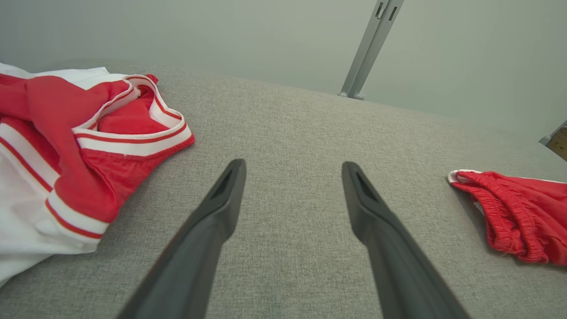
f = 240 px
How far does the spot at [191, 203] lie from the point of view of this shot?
Maybe 190 millimeters.

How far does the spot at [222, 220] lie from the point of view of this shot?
Maybe 83 millimeters.

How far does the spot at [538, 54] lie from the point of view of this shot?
Maybe 657 millimeters.

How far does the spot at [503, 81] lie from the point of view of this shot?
Maybe 715 millimeters.

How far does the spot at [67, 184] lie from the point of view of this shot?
Maybe 131 millimeters.

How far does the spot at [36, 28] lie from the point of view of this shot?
Maybe 471 millimeters.

